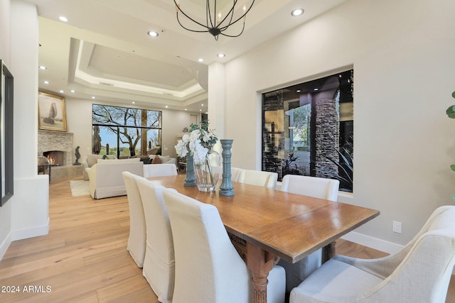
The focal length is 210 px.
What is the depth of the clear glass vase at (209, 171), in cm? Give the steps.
Edge pixels: (209, 151), (211, 191)
True span ≈ 37.6 cm
Span in pixels = √((211 − 209)² + (191 − 151)²) = 40 px
Distance from the camera = focal length × true span ÷ span in pixels = 210 × 37.6 ÷ 40 = 197.4 cm
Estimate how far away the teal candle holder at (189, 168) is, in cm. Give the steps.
Edge pixels: (187, 154), (191, 186)
True span ≈ 34.9 cm
Span in pixels = √((191 − 187)² + (186 − 154)²) = 32 px
Distance from the camera = focal length × true span ÷ span in pixels = 210 × 34.9 ÷ 32 = 229.0 cm
